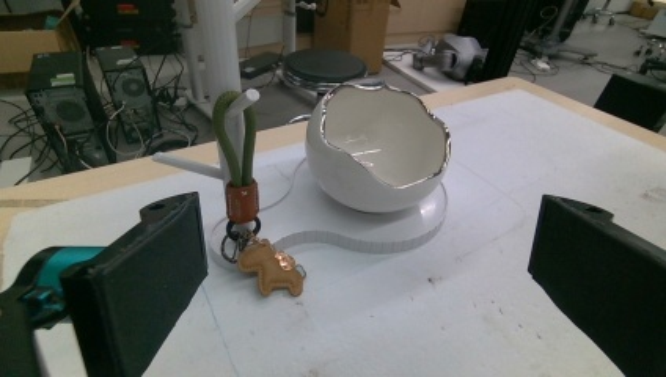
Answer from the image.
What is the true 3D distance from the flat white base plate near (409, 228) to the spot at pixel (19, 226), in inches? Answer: 14.2 in
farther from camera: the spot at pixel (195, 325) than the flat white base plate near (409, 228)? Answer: No
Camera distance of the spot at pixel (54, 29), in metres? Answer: 1.790 m
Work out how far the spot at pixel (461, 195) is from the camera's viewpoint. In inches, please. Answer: 15.4 in
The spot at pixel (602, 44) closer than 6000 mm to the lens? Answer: Yes
